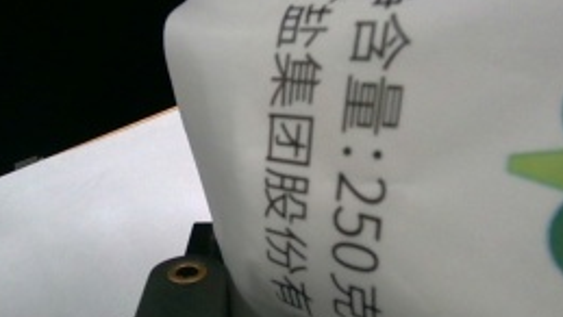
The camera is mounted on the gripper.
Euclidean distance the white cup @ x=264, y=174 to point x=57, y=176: Not in the image
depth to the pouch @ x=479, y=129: 5.6 cm
